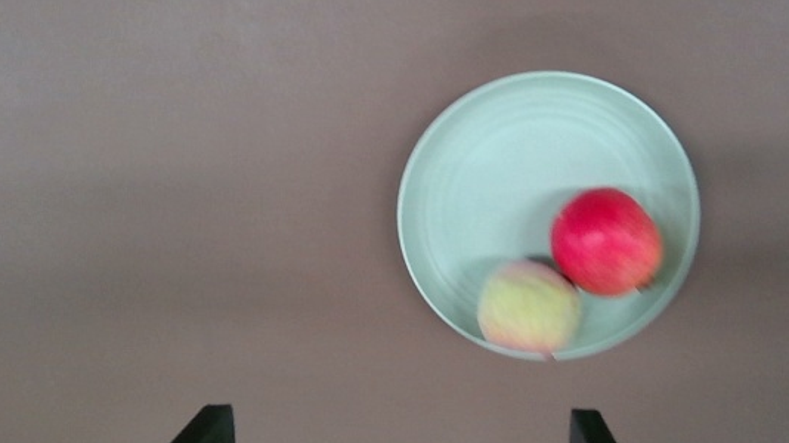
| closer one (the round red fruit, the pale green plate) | round red fruit |
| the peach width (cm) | 7.5 |
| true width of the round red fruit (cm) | 8.1 |
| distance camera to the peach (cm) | 40.1 |
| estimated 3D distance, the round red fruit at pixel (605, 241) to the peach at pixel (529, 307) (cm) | 6.9 |
